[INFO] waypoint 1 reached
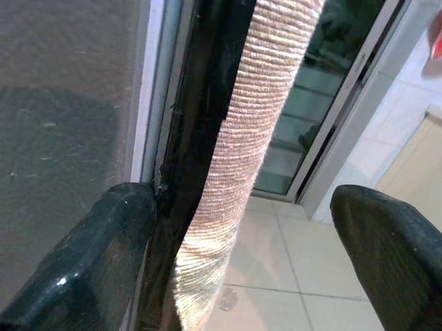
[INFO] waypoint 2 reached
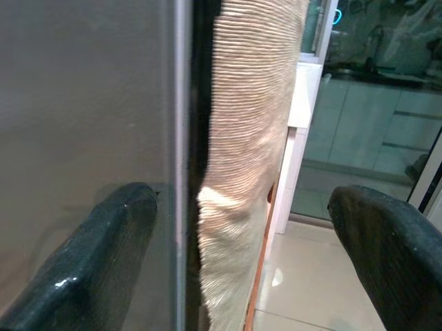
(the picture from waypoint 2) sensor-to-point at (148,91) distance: 148 millimeters
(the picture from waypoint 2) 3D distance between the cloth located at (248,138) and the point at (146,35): 75 millimeters
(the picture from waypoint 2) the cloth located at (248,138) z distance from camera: 160 millimeters
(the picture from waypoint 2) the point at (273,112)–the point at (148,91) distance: 73 millimeters
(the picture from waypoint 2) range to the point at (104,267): 62 millimeters
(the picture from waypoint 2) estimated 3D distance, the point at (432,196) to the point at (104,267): 1608 millimeters
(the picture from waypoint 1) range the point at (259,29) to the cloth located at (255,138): 33 millimeters
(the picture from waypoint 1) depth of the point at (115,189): 82 millimeters
